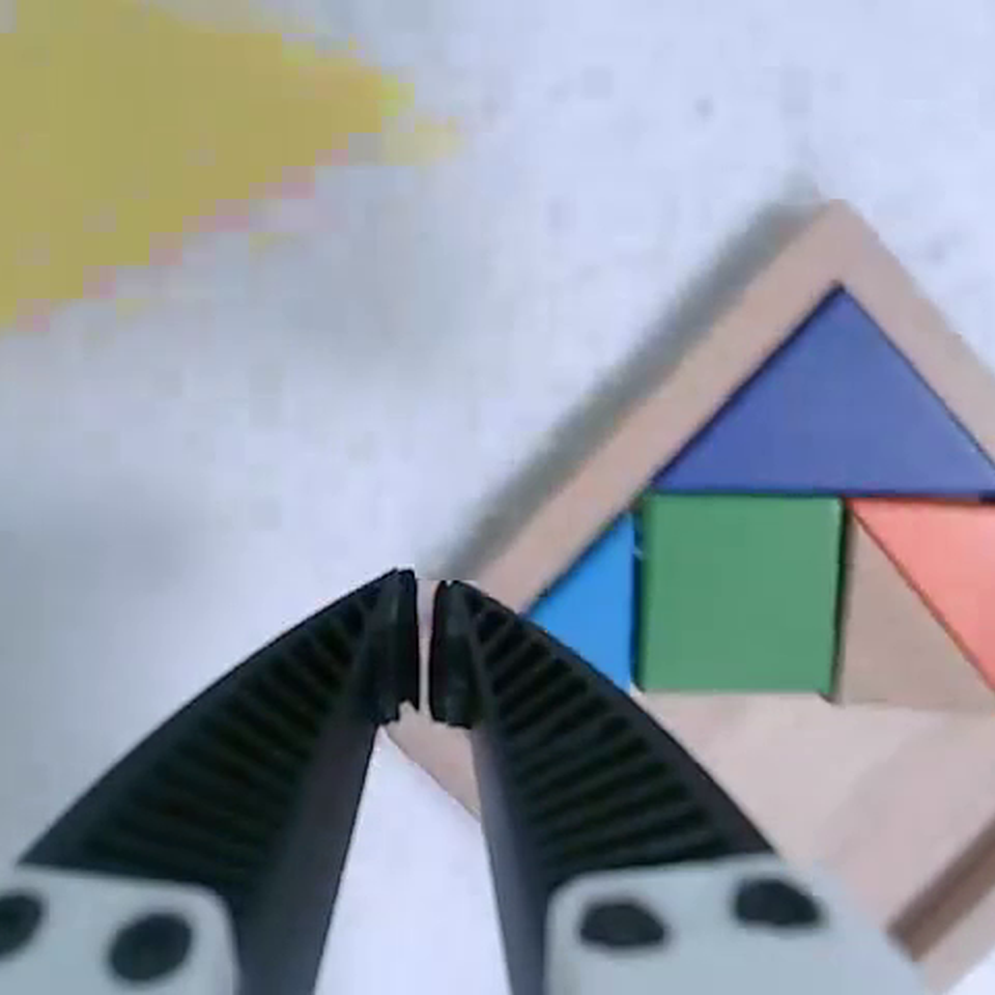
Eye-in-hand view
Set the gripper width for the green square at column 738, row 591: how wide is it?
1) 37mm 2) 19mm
1)
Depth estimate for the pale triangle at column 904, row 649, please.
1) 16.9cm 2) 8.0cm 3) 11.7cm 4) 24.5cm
1)
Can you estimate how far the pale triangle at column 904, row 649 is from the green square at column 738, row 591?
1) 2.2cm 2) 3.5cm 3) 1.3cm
2)
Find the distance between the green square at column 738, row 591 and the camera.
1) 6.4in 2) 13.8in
1)
